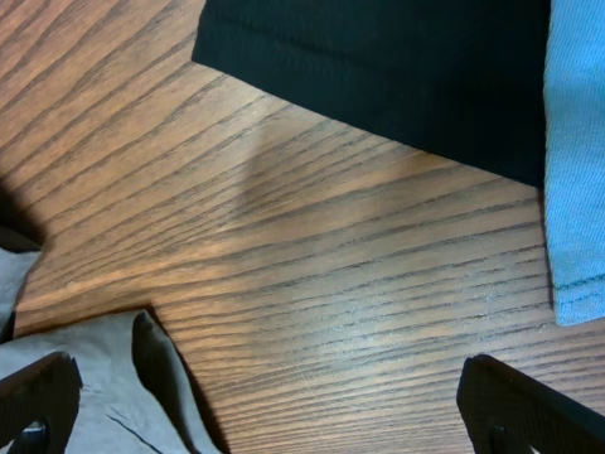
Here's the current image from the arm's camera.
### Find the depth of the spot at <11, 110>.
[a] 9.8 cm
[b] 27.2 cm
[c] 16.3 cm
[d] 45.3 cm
c

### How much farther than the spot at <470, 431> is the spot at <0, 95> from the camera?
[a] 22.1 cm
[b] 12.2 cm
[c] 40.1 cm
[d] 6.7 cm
d

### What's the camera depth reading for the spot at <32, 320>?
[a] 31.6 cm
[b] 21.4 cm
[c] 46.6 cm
b

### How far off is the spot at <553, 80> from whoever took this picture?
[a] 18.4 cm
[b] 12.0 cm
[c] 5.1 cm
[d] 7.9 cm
b

